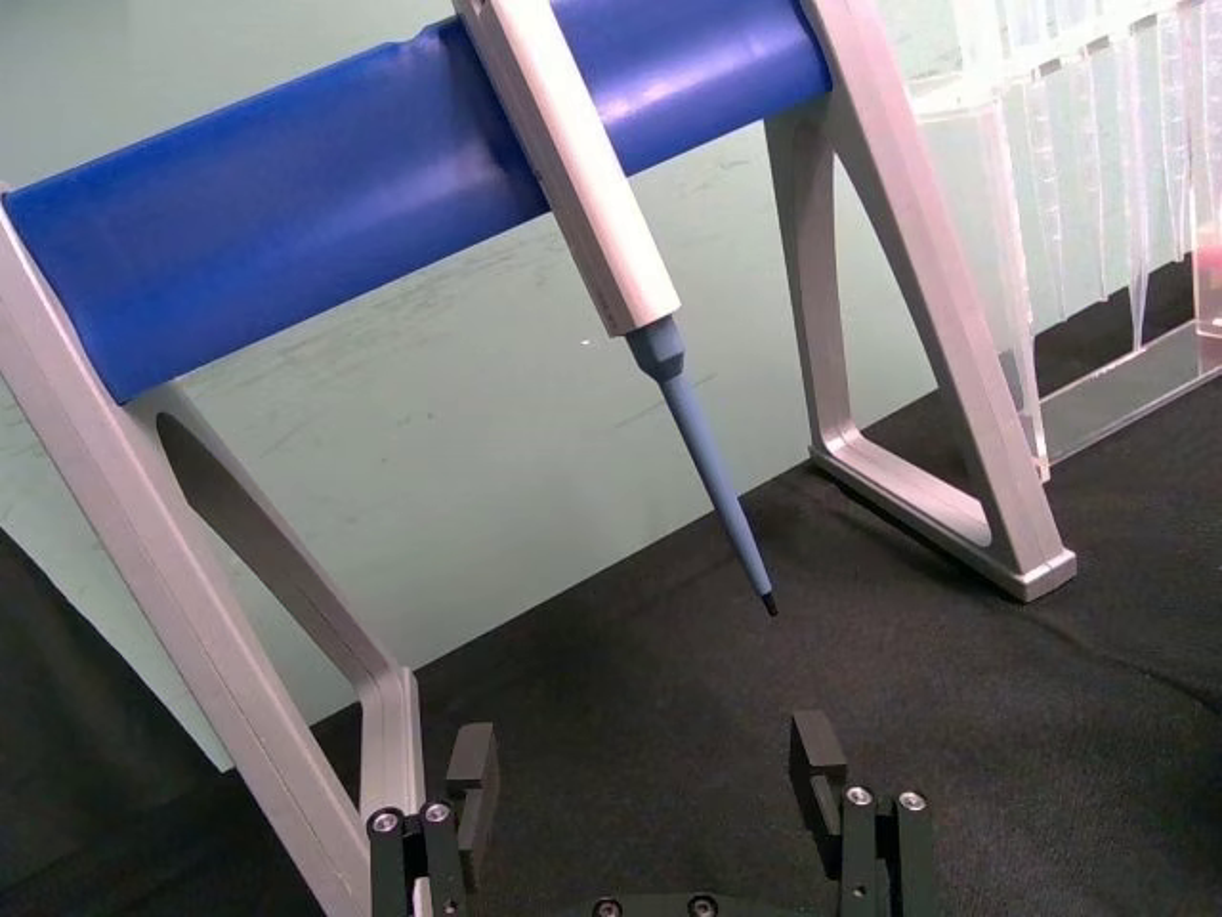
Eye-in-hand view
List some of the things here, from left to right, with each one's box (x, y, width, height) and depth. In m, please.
blue and silver stand: [0, 0, 1075, 917]; 0.235 m
white and blue pipette: [454, 0, 323, 615]; 0.219 m
clear plastic tube: [1115, 29, 34, 323]; 0.375 m
clear plastic tube: [1157, 6, 34, 254]; 0.353 m

